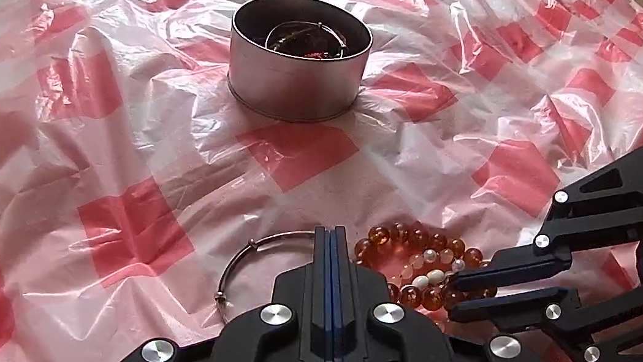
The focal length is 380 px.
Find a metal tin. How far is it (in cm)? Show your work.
Location: (278, 85)
Edges: (230, 47), (363, 70)
Size in the image = √((363 - 230)² + (70 - 47)²) = 135 px
Physical size ≈ 8.8 cm
Distance = focal length · physical size / size in the image = 380 · 8.8 / 135 = 24.8 cm
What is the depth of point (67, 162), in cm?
18.1
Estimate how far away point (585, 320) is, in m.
0.116
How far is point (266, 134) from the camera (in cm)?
23.4
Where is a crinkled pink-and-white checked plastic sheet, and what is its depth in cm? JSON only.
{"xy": [53, 173], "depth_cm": 17.3}
